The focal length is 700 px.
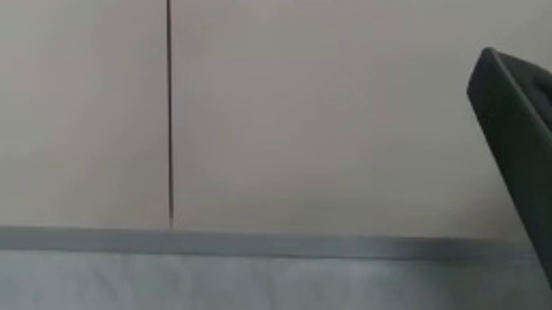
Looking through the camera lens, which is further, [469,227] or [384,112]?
[469,227]

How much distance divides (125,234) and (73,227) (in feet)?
0.35

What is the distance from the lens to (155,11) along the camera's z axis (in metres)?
0.57

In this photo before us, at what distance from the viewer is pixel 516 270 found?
0.94 m

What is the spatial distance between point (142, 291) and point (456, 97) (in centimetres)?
43.6

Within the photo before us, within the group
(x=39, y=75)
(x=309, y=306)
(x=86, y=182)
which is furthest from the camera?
(x=309, y=306)

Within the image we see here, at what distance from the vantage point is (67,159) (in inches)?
26.95

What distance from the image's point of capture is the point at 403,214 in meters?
0.79

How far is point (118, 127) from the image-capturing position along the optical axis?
2.163 feet

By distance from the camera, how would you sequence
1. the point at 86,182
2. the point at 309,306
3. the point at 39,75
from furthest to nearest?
the point at 309,306, the point at 86,182, the point at 39,75

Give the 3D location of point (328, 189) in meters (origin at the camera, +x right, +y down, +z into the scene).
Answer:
(0.050, 0.035, 0.752)

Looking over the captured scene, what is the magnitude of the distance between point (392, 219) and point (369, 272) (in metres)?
0.14

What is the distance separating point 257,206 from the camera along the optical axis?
76.5cm

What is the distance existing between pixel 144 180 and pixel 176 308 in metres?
0.20

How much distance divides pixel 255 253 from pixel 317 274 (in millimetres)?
81

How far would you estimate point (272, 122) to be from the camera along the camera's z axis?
67.4 cm

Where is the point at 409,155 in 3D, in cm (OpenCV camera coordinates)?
(12.8, -0.1, 72.4)

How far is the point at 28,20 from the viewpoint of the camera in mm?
560

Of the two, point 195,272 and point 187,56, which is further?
point 195,272

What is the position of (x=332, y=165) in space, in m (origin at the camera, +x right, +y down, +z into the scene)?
(0.053, 0.010, 0.727)

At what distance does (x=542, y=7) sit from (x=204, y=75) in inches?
11.30

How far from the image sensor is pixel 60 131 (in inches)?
25.83
